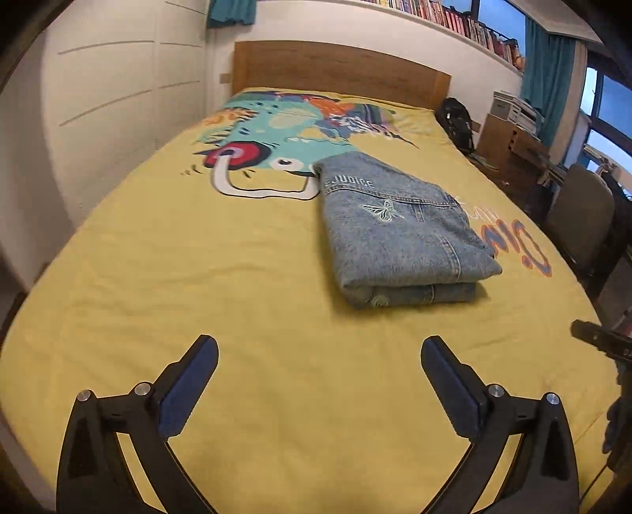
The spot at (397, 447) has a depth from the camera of 17.5 centimeters.
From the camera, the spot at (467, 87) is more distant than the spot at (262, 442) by 106.4 centimeters.
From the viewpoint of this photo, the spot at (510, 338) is 26.4 centimeters away.
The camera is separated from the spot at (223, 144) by 65.2 centimeters.
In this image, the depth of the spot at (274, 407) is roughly 19.8 centimeters.
